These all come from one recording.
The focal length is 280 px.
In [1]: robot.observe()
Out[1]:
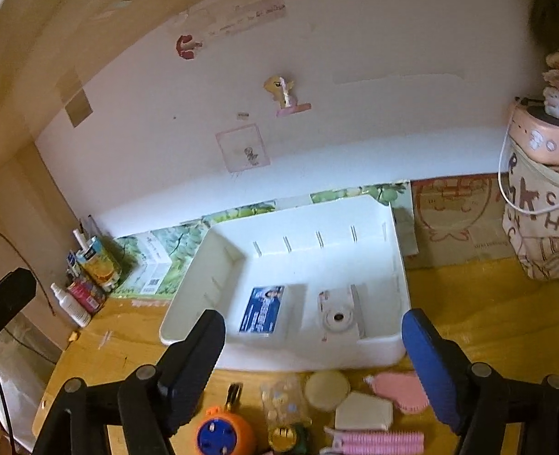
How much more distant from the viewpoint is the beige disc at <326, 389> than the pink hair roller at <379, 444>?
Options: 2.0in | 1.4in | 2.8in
2.8in

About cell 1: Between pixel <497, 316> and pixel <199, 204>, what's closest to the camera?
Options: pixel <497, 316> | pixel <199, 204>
pixel <497, 316>

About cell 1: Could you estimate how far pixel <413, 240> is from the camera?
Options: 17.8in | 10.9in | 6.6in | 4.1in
17.8in

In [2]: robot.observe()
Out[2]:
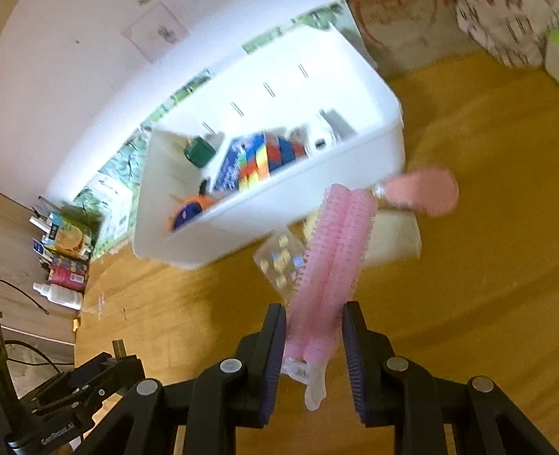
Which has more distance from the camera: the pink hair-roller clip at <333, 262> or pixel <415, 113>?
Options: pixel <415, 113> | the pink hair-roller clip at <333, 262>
pixel <415, 113>

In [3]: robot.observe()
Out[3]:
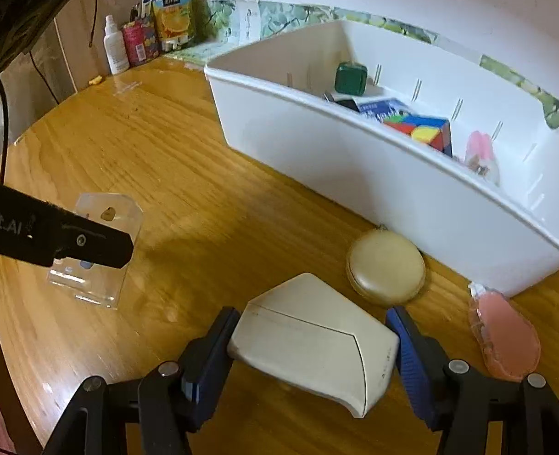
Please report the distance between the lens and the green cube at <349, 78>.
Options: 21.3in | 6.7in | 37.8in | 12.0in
12.0in

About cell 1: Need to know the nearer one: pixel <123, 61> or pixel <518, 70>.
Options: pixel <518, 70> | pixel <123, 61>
pixel <518, 70>

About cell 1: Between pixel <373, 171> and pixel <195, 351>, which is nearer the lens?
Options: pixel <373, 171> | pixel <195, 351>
pixel <195, 351>

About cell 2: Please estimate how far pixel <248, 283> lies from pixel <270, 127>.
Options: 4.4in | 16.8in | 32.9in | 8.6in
8.6in

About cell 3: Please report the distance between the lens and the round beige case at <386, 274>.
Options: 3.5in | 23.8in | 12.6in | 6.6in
6.6in

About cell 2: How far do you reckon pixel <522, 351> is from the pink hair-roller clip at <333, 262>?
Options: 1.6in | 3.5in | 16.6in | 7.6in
7.6in

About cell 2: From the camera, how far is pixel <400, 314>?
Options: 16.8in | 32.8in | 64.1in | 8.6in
8.6in

